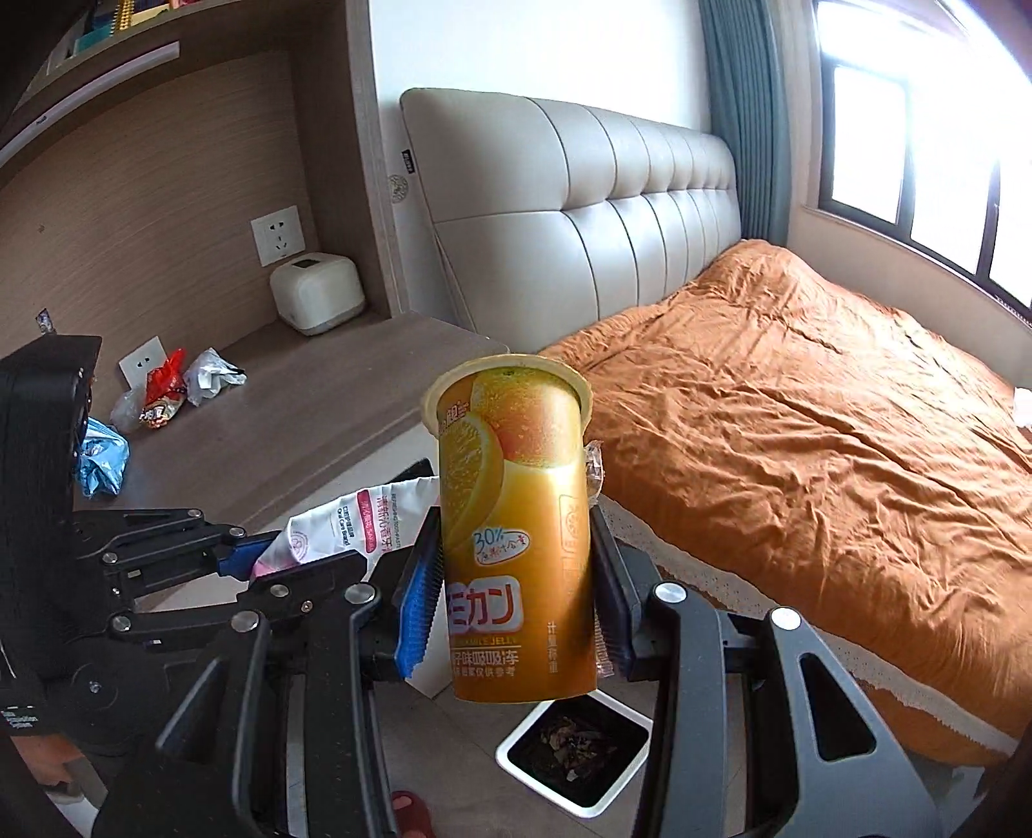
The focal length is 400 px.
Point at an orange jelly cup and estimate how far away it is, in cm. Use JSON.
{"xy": [516, 535], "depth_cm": 8.9}
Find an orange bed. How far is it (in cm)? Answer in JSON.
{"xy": [807, 413], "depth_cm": 70.7}
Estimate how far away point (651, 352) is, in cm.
89.4
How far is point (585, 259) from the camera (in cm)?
79.4
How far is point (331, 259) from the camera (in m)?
0.489
